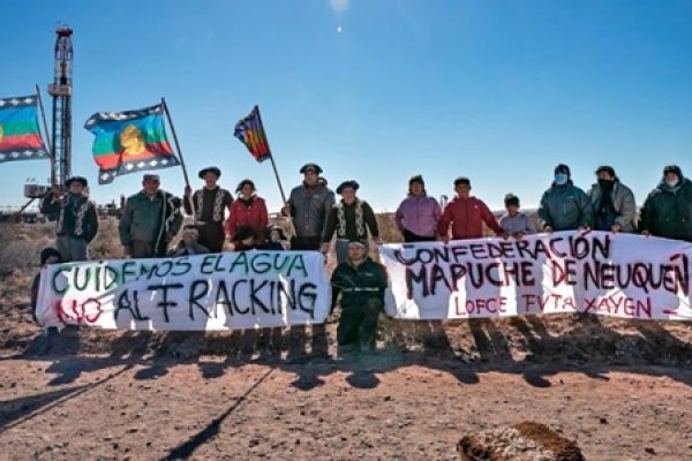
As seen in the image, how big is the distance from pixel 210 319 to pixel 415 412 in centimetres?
347

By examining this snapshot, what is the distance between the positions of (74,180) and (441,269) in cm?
544

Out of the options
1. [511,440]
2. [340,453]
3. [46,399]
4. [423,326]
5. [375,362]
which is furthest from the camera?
[423,326]

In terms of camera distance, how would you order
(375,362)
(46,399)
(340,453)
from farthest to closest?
(375,362), (46,399), (340,453)

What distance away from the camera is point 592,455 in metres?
3.72

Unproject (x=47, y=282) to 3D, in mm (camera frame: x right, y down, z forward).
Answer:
(-4178, 735, 7629)

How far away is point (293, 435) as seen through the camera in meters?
4.19

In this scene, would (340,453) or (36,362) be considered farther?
(36,362)

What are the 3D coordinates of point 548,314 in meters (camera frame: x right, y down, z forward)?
(2.70, 1.12, 7.27)

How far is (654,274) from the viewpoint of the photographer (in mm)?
6867

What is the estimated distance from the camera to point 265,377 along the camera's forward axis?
18.6 ft

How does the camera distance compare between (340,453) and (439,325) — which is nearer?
(340,453)

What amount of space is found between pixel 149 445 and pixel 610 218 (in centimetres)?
631

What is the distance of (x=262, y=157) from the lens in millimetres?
9453

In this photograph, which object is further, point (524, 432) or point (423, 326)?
point (423, 326)

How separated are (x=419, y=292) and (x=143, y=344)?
365 cm

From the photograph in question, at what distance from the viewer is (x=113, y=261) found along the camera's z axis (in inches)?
303

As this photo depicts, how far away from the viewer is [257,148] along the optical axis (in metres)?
9.43

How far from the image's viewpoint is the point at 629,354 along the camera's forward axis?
20.2 ft

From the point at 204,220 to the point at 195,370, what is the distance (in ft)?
8.50

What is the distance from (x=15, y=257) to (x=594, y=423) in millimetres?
14642

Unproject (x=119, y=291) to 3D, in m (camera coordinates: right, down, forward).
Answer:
(-3.09, 0.82, 7.41)

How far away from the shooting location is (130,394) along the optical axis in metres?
5.18
